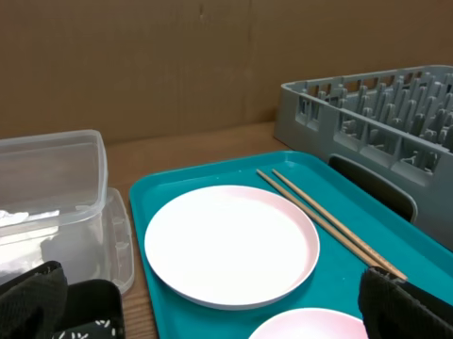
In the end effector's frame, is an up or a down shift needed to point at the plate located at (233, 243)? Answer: down
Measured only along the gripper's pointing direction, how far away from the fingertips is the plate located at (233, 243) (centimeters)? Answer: 20.4cm
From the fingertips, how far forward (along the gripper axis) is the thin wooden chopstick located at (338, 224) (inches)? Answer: 9.2in
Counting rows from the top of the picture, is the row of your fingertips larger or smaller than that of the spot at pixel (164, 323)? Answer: smaller
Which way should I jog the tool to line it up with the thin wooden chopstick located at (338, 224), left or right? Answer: right
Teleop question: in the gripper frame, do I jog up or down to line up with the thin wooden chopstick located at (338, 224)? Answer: down
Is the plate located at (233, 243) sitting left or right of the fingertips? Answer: right
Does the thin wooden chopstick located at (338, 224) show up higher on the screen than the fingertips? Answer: yes
